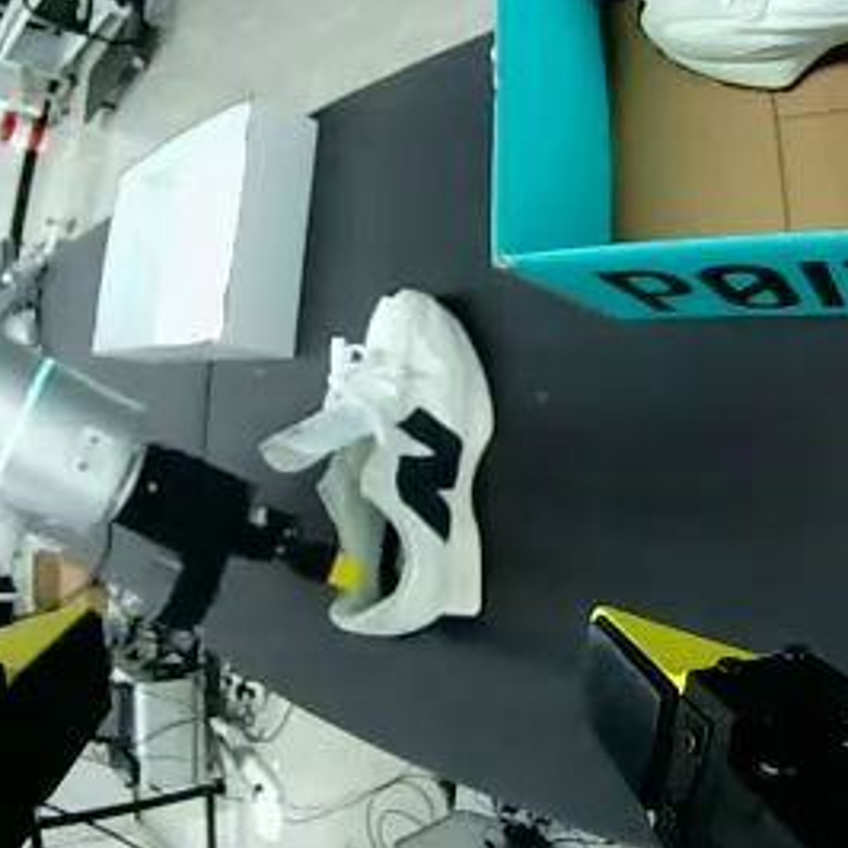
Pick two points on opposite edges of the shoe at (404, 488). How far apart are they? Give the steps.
True span ~ 25.0 cm
Endpoints: (343, 342), (458, 615)
Apparent span = sqrt((458 - 343)**2 + (615 - 342)**2) = 296 px
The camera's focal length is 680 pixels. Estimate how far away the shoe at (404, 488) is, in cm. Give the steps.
Depth = focal length * true span / apparent span = 680 * 25.0 / 296 = 57.4 cm
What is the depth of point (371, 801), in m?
1.593
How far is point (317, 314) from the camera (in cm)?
74.0
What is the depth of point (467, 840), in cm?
111.6
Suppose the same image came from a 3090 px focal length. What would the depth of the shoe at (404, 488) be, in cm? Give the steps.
Depth = focal length * true span / apparent span = 3090 * 25.0 / 296 = 261.0 cm
